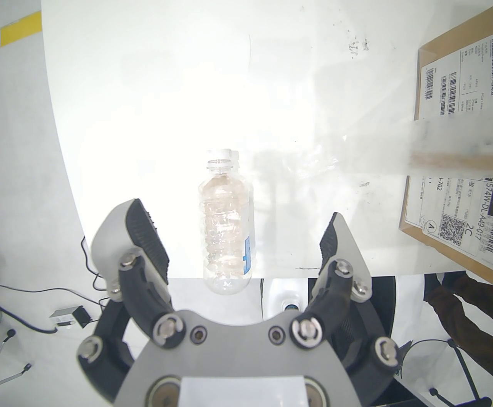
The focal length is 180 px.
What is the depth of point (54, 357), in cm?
126.1
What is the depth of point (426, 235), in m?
0.212
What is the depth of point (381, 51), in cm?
20.3
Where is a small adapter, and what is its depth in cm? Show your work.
Location: (64, 318)
Edges: (68, 307), (72, 326)
Size in the image = sqrt((72 - 68)^2 + (326 - 307)^2) = 19 px
Physical size ≈ 11.9 cm
Distance from the camera = focal length * physical size / size in the image = 180 * 11.9 / 19 = 112.7 cm
